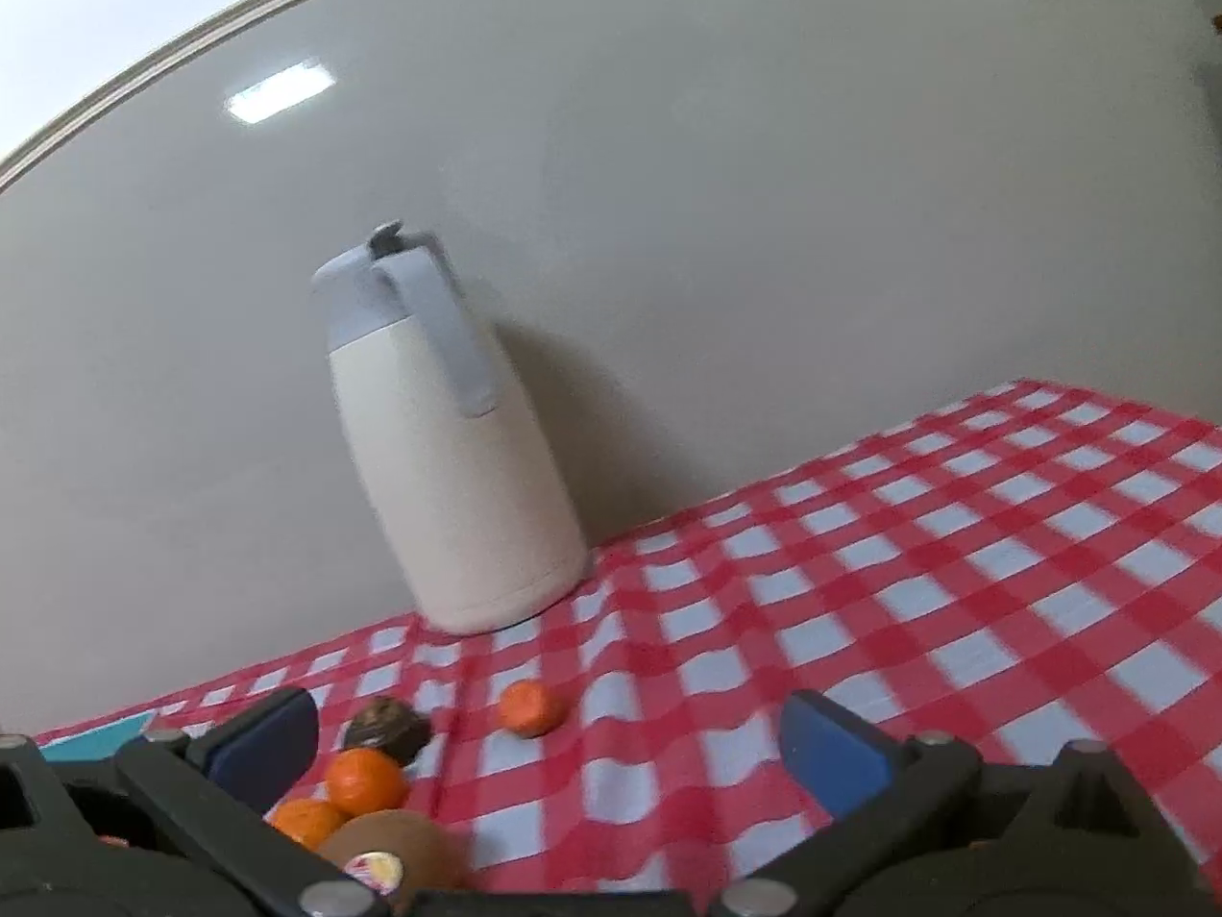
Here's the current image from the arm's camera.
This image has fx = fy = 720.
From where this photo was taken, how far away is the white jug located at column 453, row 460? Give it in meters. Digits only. 0.422
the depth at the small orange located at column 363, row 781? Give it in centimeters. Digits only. 29.2
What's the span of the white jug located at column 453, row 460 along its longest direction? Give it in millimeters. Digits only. 251
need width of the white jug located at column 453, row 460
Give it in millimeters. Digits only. 117
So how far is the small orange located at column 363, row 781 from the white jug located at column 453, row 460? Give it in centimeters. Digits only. 20.1
